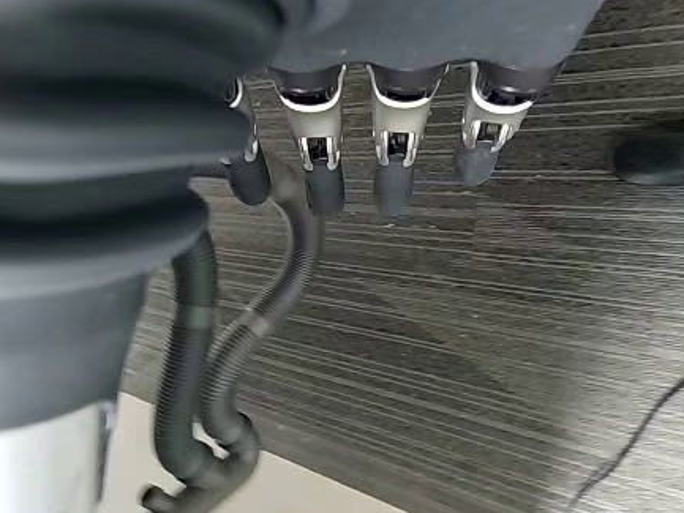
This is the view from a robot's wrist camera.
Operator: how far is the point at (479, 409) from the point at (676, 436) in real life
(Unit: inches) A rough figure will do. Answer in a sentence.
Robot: The distance is about 10 in.
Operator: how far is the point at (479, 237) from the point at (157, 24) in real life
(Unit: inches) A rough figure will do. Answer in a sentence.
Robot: The distance is about 27 in.
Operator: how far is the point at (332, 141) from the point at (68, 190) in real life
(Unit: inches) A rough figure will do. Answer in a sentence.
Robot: The distance is about 4 in.
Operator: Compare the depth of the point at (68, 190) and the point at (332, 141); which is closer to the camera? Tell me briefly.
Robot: the point at (68, 190)
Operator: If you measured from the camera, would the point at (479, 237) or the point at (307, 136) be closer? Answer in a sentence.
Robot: The point at (307, 136) sits closer.
